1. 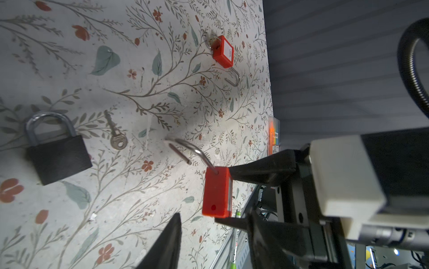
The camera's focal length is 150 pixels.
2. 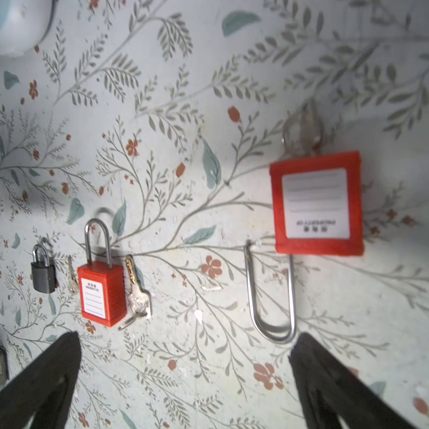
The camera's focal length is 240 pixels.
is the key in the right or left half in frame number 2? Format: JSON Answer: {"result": "right"}
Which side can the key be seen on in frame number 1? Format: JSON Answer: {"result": "left"}
